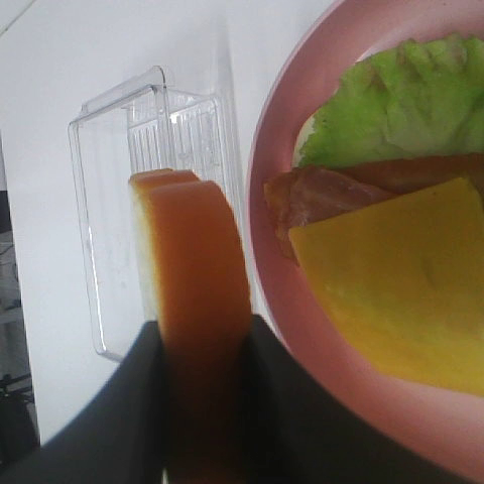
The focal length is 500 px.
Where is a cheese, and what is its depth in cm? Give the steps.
Position in the image: (407, 274)
Edge pixels: (384, 201), (440, 387)
Size in the image = √((440 − 384)² + (387 − 201)²) = 194 px
True size ≈ 7.6 cm
Depth = focal length × true size / size in the image = 500 × 7.6 / 194 = 19.6 cm
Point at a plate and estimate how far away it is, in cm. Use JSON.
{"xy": [466, 433], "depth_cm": 21.0}
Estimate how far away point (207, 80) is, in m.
0.332
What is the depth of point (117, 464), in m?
0.065
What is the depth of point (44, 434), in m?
0.678
